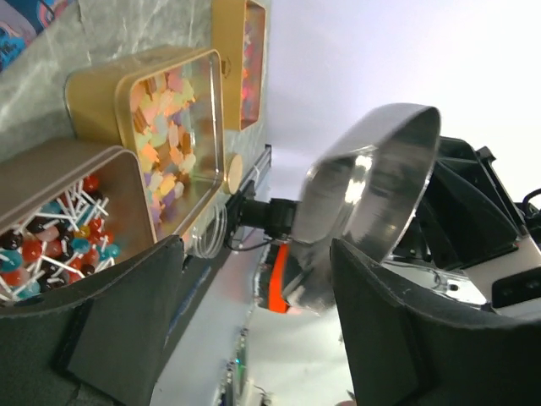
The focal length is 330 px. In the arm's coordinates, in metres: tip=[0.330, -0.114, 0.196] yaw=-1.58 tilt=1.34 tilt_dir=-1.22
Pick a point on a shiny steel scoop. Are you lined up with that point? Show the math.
Shiny steel scoop: at (347, 211)
Going straight down, the gripper lands at: (22, 204)
Offset right in the picture ≈ 0.095 m
Offset up in the picture ≈ -0.031 m
Picture right, in the arm's axes = (cos(yaw), sin(yaw)) = (cos(-1.58), sin(-1.58)) = (-0.009, -1.000)
Picture up, in the arm's axes = (-sin(yaw), cos(yaw)) = (1.000, -0.009)
Move = offset right × picture right + offset up × picture up = 0.095 × (-0.009, -1.000) + (-0.031) × (1.000, -0.009) = (-0.032, -0.095) m
New position = tip + move = (0.330, -0.114) + (-0.032, -0.095) = (0.298, -0.209) m
Length of the move = √((-0.032)² + (-0.095)²) = 0.100 m
Lined up (within 0.02 m)? 0.100 ≥ 0.02, so no
